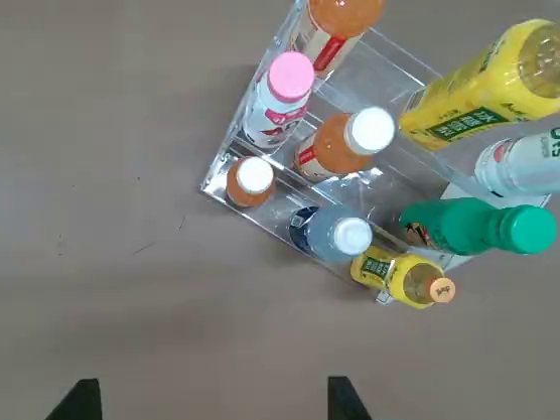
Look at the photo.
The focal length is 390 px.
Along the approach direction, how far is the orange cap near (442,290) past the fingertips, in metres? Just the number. 0.270
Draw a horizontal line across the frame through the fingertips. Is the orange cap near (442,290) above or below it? above
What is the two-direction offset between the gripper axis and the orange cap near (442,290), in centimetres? right by 23.1; down by 2.9
